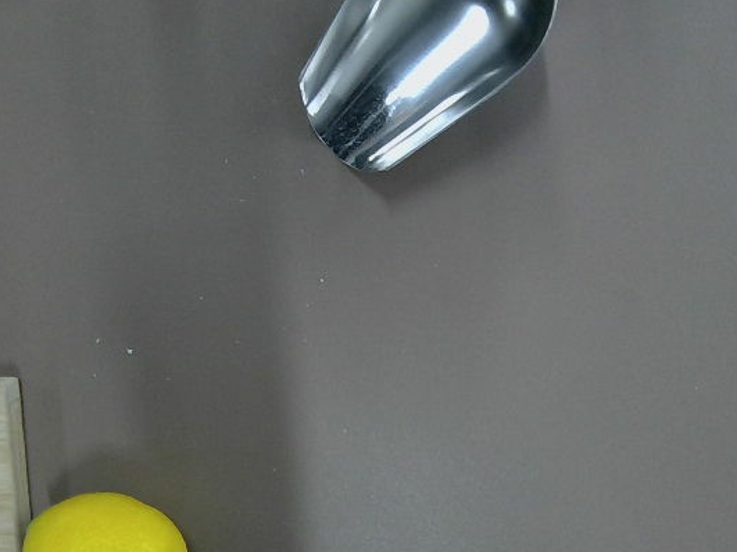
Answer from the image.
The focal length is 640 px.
The estimated depth of the surface at (589, 294) from the camera is 36.1 cm.
The surface at (27, 253) lies at roughly 37.7 cm from the camera.
The range from the camera to the surface at (361, 76) is 34.7 cm.
